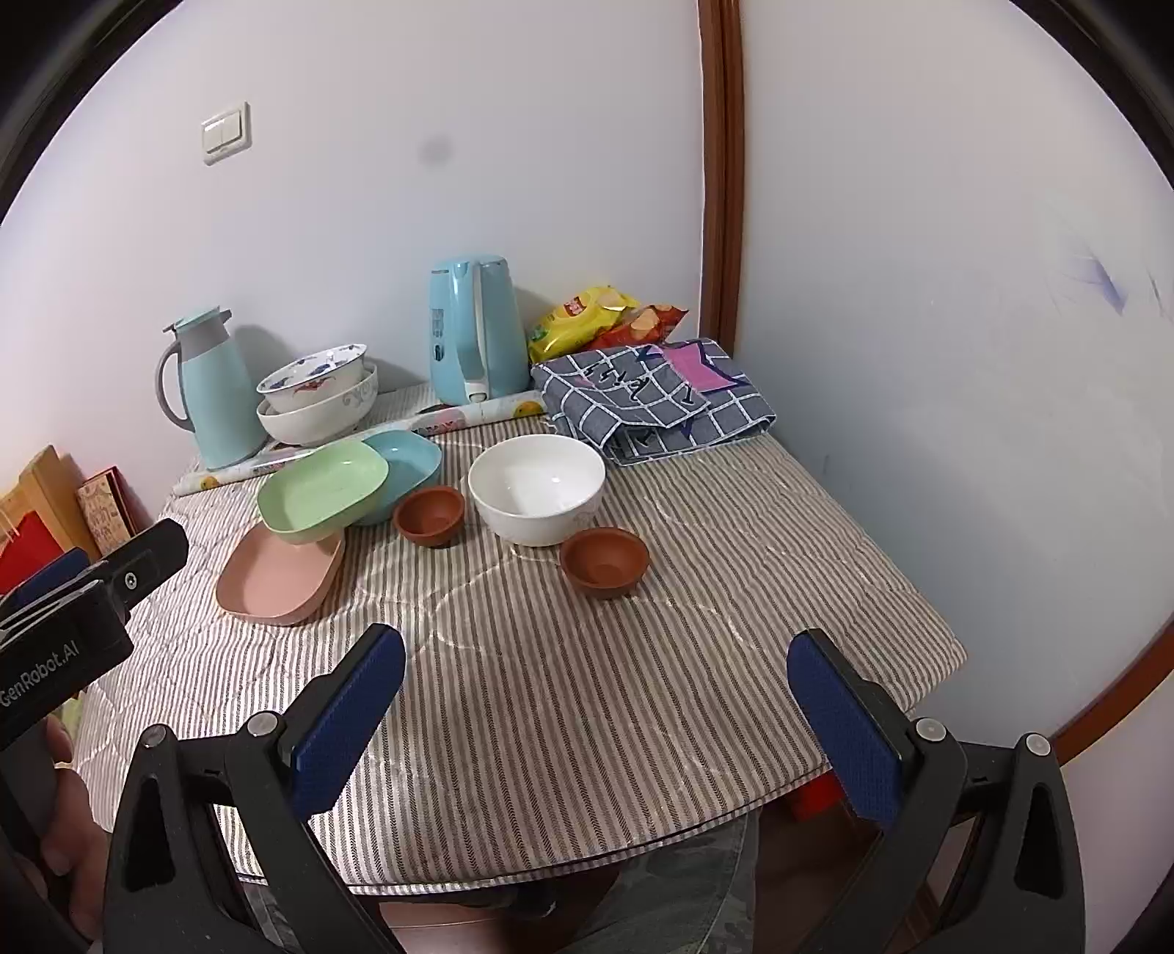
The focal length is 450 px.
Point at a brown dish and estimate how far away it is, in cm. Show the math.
Position in the image: (605, 561)
Opposite edges: (560, 562), (649, 562)
Size in pixels = 649 - 560 = 89 px
Physical size ~ 7.1 cm
Depth = focal length * physical size / size in pixels = 450 * 7.1 / 89 = 35.9 cm
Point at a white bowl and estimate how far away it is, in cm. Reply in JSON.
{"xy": [536, 488], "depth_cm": 43.7}
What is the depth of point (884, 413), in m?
0.479
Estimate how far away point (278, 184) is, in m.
0.429
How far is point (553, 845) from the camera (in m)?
0.211
